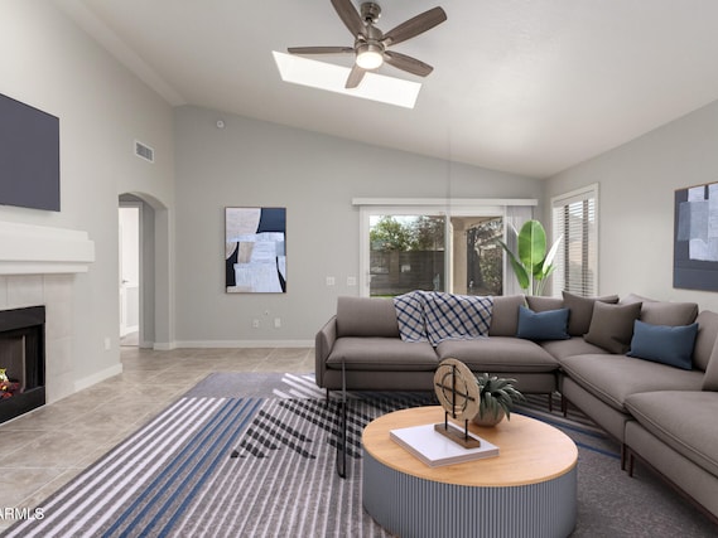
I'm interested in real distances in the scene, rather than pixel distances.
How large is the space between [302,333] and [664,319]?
437 centimetres

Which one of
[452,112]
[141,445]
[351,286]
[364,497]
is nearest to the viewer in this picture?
[364,497]

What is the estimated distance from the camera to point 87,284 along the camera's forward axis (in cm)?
429

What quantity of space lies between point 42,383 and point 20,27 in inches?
113

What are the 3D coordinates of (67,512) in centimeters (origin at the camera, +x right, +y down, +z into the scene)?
(-140, 117, 209)

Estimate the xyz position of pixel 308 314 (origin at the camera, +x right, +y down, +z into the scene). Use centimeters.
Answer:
(-73, 65, 628)

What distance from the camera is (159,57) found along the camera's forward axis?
4657 mm

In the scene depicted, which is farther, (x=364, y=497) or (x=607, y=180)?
(x=607, y=180)

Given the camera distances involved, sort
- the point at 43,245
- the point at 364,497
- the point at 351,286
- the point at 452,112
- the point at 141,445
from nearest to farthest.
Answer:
the point at 364,497, the point at 141,445, the point at 43,245, the point at 452,112, the point at 351,286

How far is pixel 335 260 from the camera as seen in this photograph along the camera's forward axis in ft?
20.6

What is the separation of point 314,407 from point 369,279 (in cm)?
294

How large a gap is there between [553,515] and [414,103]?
3926 mm

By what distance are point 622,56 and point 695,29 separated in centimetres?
45

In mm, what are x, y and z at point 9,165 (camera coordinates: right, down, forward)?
(-2553, -756, 3178)

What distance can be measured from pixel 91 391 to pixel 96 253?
1344 mm

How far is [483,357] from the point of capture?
3505 millimetres

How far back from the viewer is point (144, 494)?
2.26m

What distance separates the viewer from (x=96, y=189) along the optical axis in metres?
4.37

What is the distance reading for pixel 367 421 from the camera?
331 centimetres

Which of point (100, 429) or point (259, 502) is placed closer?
point (259, 502)

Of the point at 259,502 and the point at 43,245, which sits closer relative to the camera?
the point at 259,502

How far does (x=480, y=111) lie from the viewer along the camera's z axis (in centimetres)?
439

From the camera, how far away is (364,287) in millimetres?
6313
